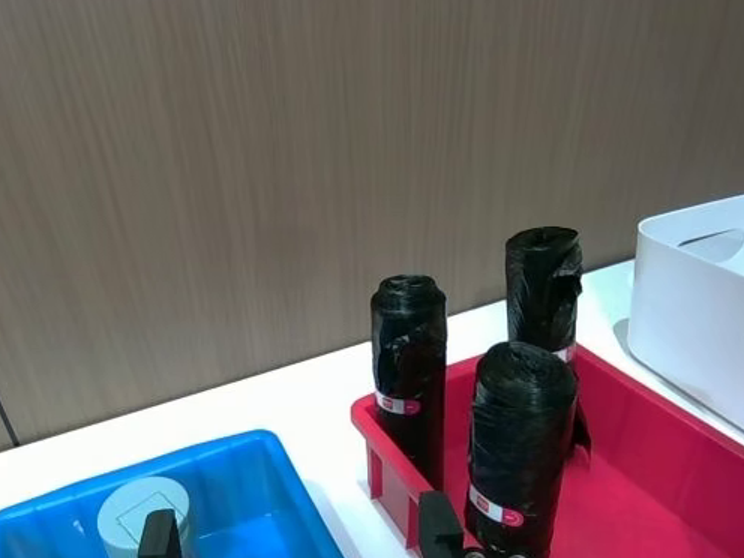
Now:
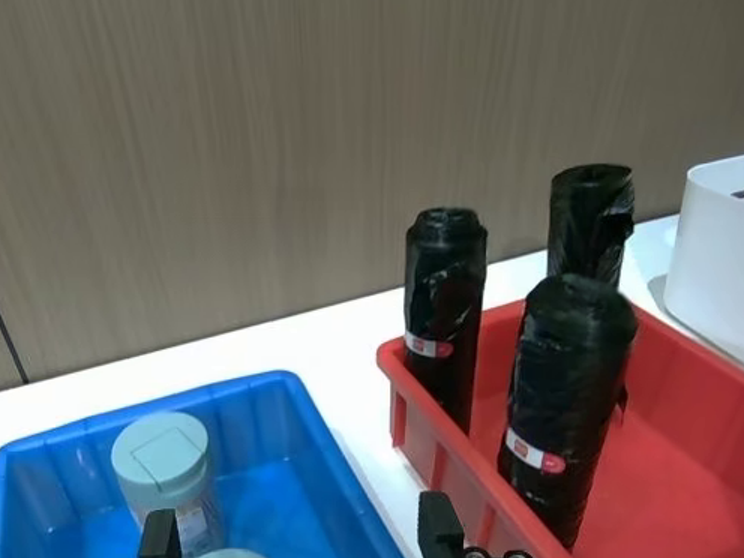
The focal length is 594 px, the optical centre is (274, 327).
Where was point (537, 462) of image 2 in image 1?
[498, 517]
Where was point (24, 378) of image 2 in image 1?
[15, 441]
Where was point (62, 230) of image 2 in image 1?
[49, 299]
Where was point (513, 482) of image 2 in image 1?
[478, 535]
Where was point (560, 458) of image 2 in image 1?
[518, 512]
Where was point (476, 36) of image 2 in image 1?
[435, 105]
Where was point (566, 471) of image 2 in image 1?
[524, 525]
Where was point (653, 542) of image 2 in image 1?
out of view
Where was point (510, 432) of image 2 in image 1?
[472, 488]
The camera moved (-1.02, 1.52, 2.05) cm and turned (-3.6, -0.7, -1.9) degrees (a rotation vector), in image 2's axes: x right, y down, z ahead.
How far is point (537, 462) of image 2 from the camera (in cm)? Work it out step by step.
In image 1: (498, 517)
Lens distortion: small
Corrected for the turn = (498, 517) rotated by (3.6, 0.7, 1.9) degrees = (496, 485)
Shift in x = 496 - 537 = -41 px
Pixels from centre = 496 - 274 = 222 px
Depth = (focal length × move right - pixels from centre × move ahead) / shift = (594 × (-1.02) - 222 × 2.05) / (-41) = (-605.88 - 455.1) / (-41) = -1060.98 / (-41) = 25.9 cm
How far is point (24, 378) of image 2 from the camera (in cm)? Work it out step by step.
In image 1: (15, 441)
Lens distortion: small
Corrected for the turn = (15, 441) rotated by (3.6, 0.7, 1.9) degrees = (23, 394)
Shift in y = 394 - 378 = 16 px
Pixels from centre = 394 - 327 = 67 px
Depth = (focal length × move down - pixels from centre × move ahead) / shift = (594 × 1.52 - 67 × 2.05) / 16 = (902.88 - 137.35) / 16 = 765.53 / 16 = 47.8 cm
